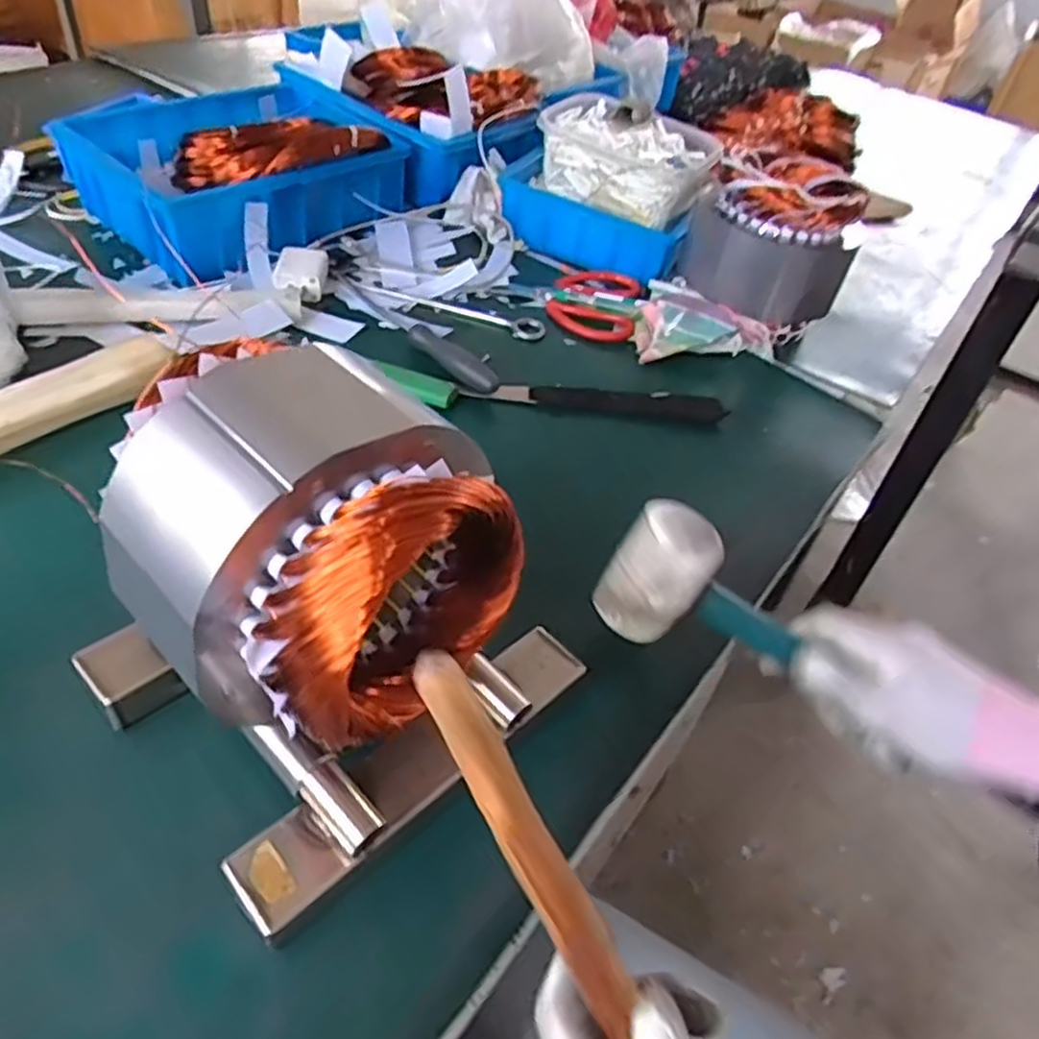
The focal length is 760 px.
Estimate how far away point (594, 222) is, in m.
0.724
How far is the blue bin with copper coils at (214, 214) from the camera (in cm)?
75.5
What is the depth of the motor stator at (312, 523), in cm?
32.4
